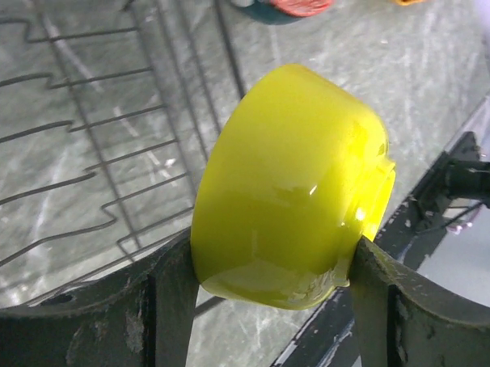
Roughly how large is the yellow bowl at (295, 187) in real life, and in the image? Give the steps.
Physical size ≈ 8.8 cm
Edge pixels: (240, 299), (344, 91)
Size in pixels = √((344 − 240)² + (299 − 91)²) = 233 px
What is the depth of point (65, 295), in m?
0.081
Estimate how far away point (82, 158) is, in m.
0.273
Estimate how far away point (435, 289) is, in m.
0.086
